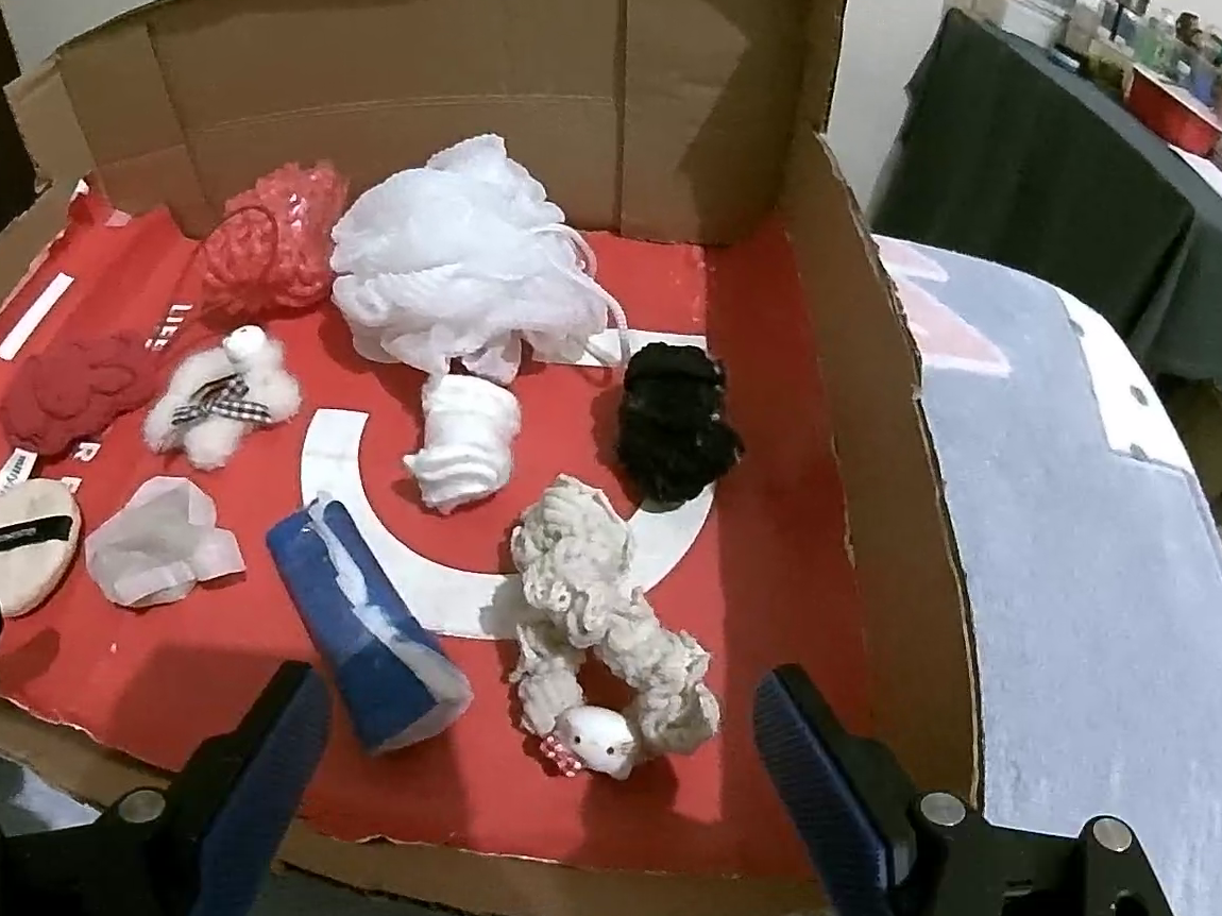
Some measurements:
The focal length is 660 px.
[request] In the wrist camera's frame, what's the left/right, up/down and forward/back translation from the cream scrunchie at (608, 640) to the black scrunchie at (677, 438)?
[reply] 1.0 in to the right, 1.9 in up, 1.9 in forward.
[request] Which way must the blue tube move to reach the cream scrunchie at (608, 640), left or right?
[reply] Right.
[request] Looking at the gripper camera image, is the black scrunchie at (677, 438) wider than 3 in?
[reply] No.
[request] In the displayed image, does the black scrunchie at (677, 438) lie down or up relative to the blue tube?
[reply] Up.
